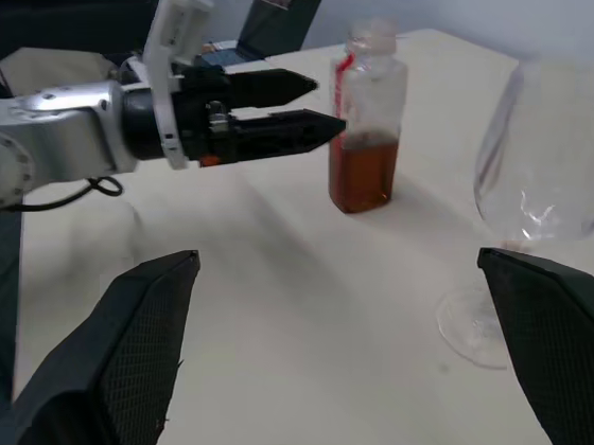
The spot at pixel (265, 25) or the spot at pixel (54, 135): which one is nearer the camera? the spot at pixel (54, 135)
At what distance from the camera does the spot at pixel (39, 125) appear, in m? approximately 0.254 m
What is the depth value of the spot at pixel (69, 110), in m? approximately 0.262 m
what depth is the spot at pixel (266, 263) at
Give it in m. approximately 0.344 m
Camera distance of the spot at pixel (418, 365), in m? approximately 0.266 m
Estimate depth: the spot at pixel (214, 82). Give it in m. approximately 0.270 m
